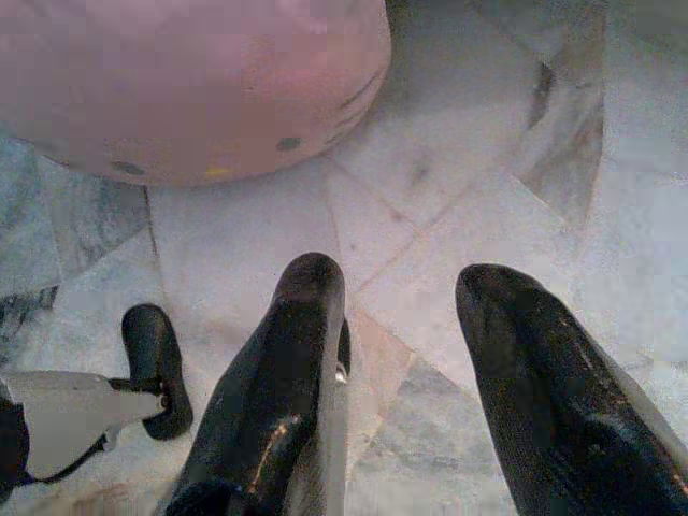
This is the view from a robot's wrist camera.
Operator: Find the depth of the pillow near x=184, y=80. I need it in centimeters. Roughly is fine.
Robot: 37
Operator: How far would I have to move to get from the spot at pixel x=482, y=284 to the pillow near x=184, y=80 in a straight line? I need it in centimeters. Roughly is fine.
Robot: 36
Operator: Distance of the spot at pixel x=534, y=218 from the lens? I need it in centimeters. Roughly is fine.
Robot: 64
